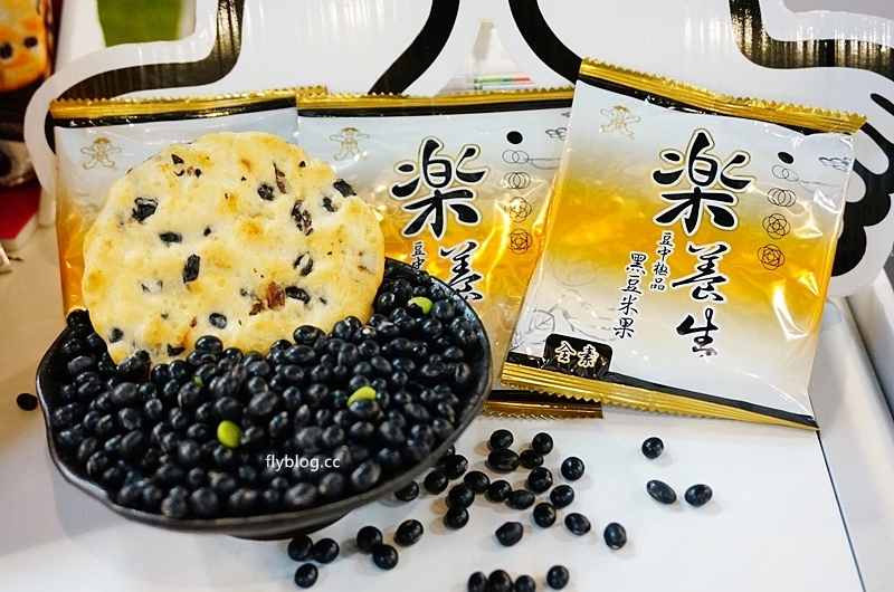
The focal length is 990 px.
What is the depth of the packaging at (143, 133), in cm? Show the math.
Edge pixels: (54, 139), (297, 139)
Actual size ≈ 9.8 cm
Size in pixels = 297 - 54 = 243 px
Distance from the camera = focal length × actual size / size in pixels = 990 × 9.8 / 243 = 39.9 cm
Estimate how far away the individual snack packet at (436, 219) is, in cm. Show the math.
Edge pixels: (497, 90), (497, 381)
Actual size ≈ 11.5 cm
Size in pixels = 381 - 90 = 291 px
Distance from the camera = focal length × actual size / size in pixels = 990 × 11.5 / 291 = 39.1 cm
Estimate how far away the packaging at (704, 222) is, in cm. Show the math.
Edge pixels: (718, 93), (654, 412)
Actual size ≈ 12.4 cm
Size in pixels = √((718 - 654)² + (412 - 93)²) = 325 px
Distance from the camera = focal length × actual size / size in pixels = 990 × 12.4 / 325 = 37.8 cm
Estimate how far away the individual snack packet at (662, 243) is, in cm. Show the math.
Edge pixels: (721, 93), (657, 411)
Actual size ≈ 12.4 cm
Size in pixels = √((721 - 657)² + (411 - 93)²) = 324 px
Distance from the camera = focal length × actual size / size in pixels = 990 × 12.4 / 324 = 37.9 cm
